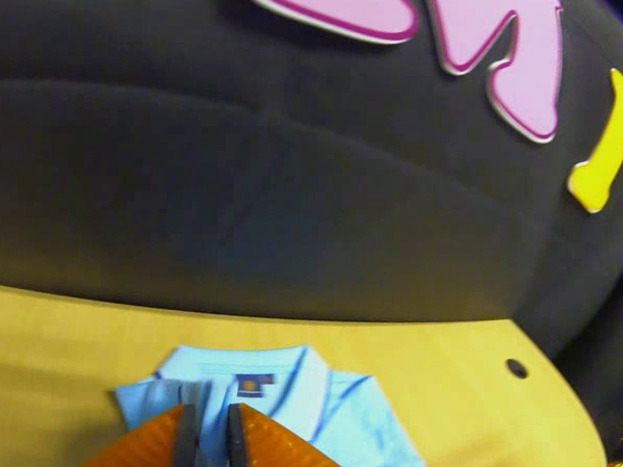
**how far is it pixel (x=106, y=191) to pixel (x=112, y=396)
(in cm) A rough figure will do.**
19 centimetres.

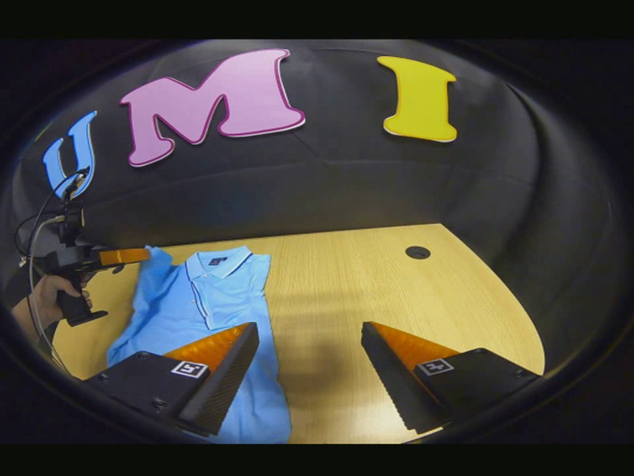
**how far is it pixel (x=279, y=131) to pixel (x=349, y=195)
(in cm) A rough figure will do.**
22 centimetres.

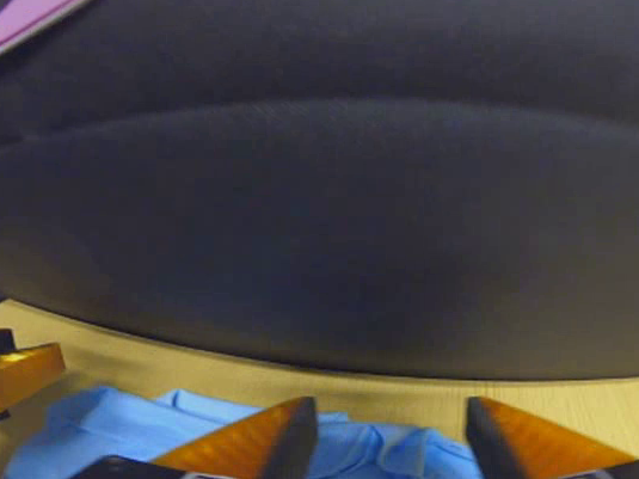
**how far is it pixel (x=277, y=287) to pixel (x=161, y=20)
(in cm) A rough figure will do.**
16 centimetres.

